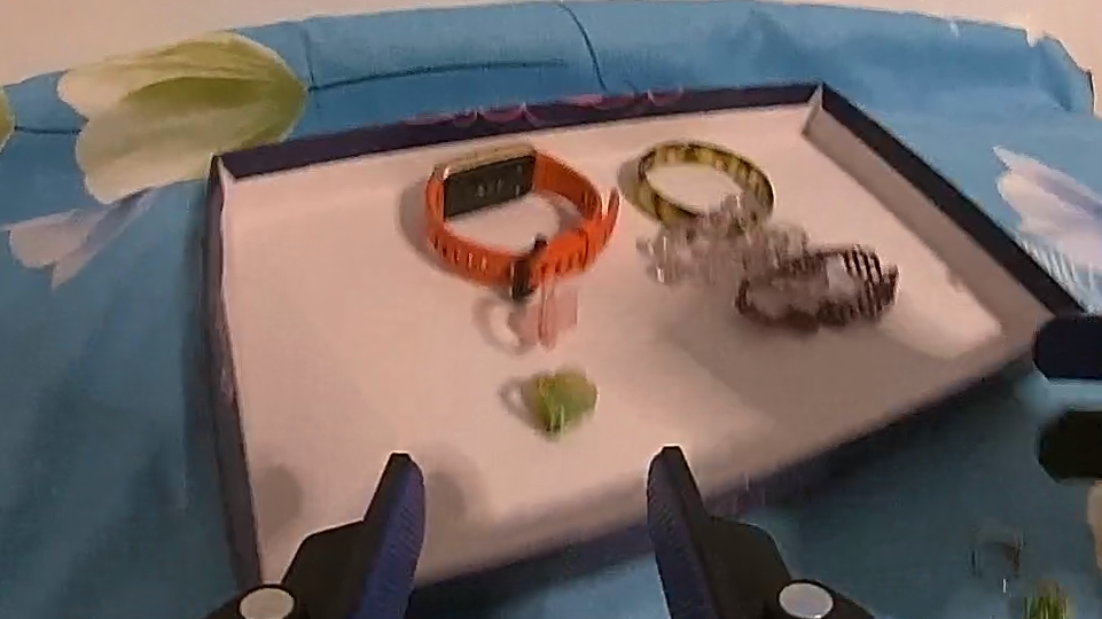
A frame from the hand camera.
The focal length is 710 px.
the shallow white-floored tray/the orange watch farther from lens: the orange watch
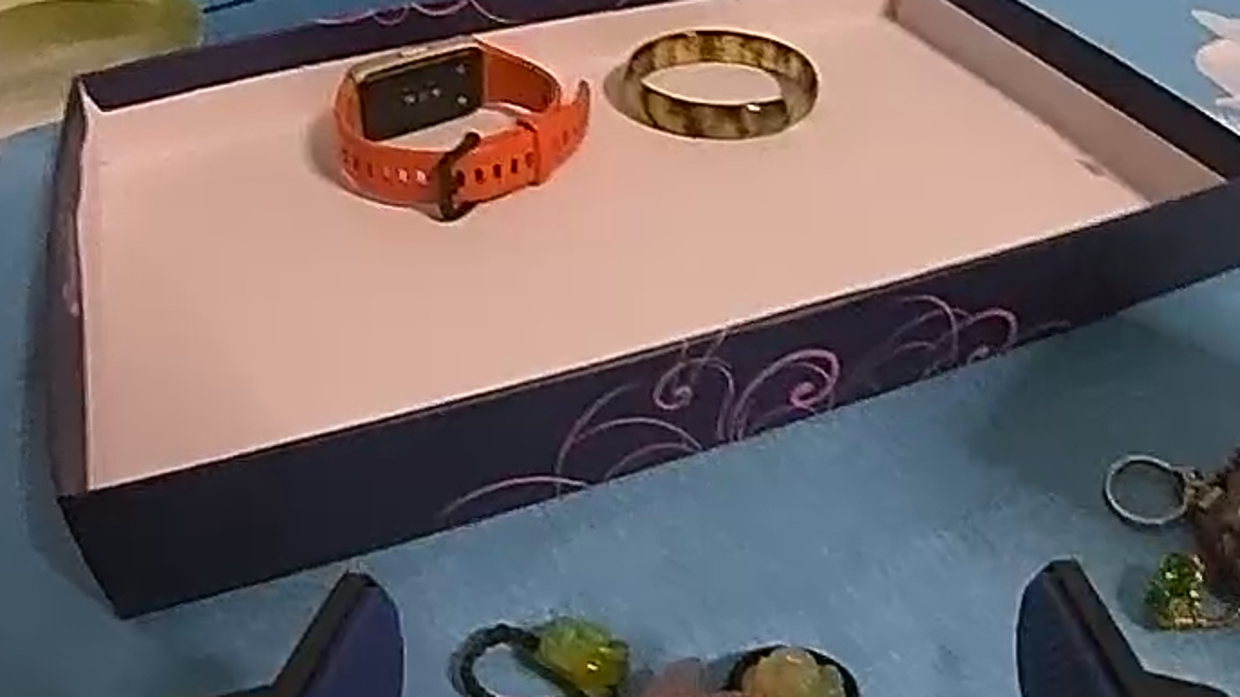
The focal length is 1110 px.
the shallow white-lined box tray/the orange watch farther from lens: the orange watch
